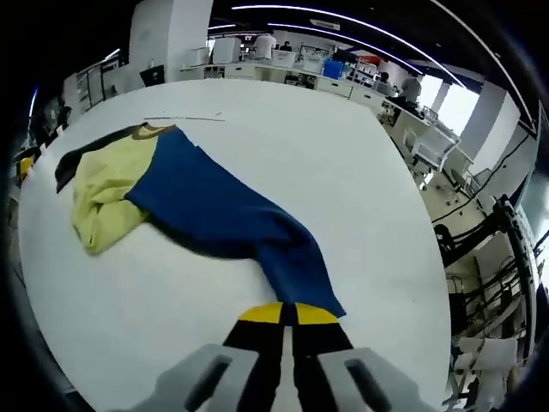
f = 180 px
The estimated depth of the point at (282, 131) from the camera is 14 in.
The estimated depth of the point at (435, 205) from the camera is 68 in.
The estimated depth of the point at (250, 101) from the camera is 18 in.
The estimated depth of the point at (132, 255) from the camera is 6 in.
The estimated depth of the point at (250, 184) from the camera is 9 in.
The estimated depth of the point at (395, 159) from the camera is 15 in.
